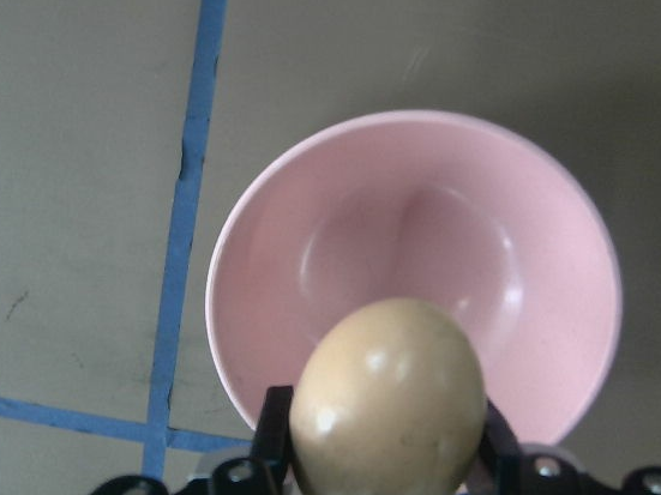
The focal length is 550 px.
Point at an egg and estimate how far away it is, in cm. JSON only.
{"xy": [390, 402], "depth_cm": 11.4}
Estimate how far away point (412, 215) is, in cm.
20.7
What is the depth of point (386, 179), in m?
0.198
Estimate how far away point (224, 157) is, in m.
0.217
